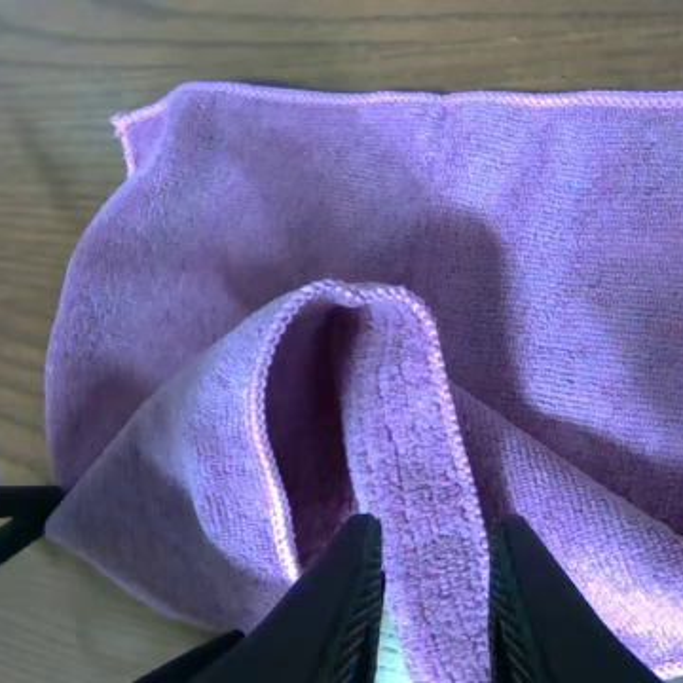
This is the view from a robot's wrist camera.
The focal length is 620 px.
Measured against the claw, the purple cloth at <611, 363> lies right.
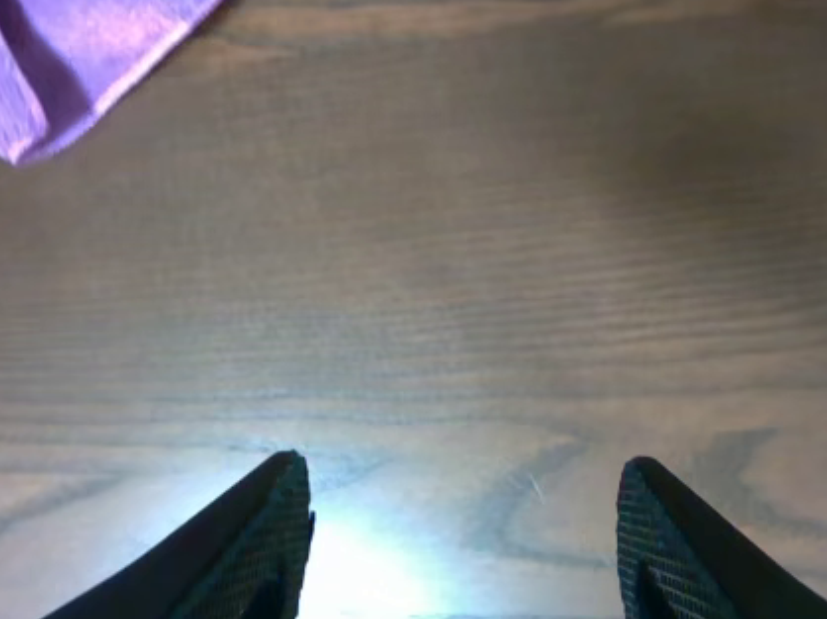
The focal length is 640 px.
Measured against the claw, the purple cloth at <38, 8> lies left.
